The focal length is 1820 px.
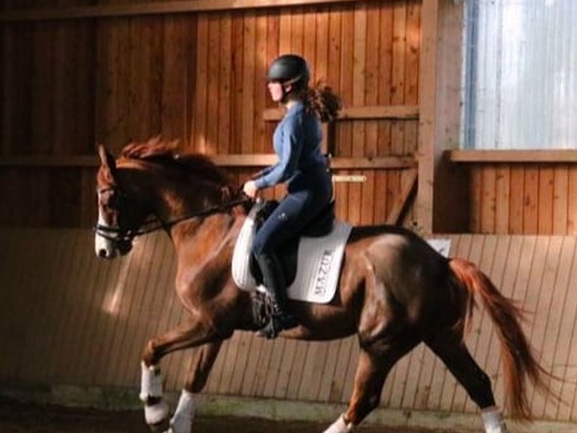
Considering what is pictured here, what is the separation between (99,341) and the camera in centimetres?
1369

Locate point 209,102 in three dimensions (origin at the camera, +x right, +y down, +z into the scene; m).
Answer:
(-0.61, -0.87, 13.94)

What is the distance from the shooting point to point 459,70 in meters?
12.7

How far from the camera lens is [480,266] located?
1205 cm

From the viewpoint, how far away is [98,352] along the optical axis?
44.8ft

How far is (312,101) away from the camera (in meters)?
9.70

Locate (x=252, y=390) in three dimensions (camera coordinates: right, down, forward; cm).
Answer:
(-25, 122, 1280)

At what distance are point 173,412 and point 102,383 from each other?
0.78m

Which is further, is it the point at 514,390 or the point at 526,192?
the point at 526,192

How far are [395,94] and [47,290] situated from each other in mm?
3262

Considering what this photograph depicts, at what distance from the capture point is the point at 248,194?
9.71m

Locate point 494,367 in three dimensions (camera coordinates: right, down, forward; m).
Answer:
(1.32, 0.97, 11.69)

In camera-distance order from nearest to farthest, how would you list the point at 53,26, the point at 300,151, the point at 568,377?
the point at 300,151 < the point at 568,377 < the point at 53,26

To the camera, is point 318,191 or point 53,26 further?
point 53,26

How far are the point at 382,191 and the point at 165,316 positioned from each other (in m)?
1.87

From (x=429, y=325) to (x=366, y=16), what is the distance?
12.8 feet

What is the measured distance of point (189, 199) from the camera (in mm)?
10303

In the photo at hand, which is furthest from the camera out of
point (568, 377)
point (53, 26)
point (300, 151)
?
point (53, 26)

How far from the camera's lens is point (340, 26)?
13.2 m

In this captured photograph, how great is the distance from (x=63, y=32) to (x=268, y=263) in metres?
5.54

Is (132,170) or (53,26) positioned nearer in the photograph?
(132,170)

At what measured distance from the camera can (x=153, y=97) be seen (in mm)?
14286

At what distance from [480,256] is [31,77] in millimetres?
4673
